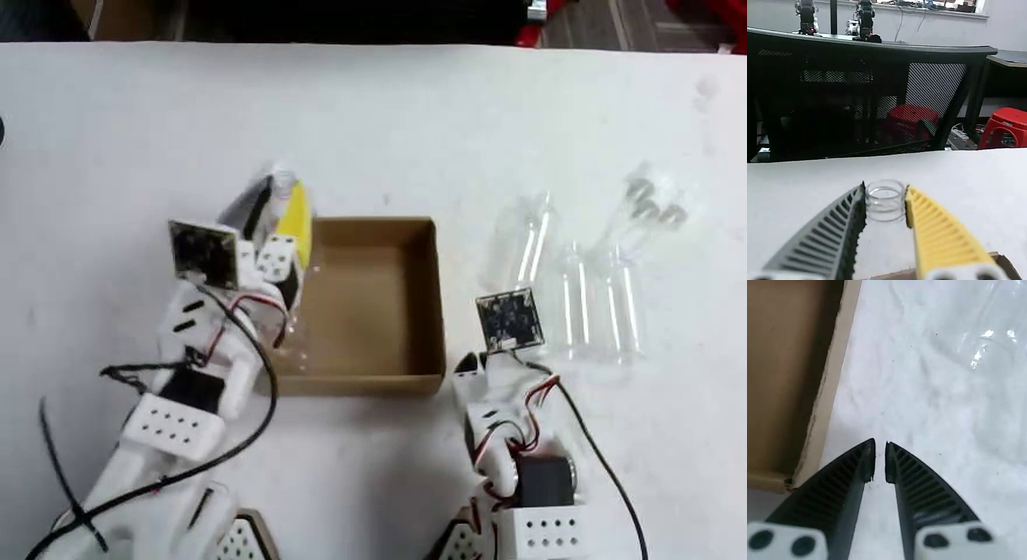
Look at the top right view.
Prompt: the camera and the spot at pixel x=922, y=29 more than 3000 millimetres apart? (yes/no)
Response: No

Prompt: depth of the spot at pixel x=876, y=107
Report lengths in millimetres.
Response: 563 millimetres

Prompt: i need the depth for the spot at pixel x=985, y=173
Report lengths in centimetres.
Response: 45.1 centimetres

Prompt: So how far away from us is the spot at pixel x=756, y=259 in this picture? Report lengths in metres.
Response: 0.273 metres

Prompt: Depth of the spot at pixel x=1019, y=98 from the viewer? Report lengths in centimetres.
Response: 207.0 centimetres

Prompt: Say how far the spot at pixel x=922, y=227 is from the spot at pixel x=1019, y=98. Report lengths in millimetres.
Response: 2255 millimetres

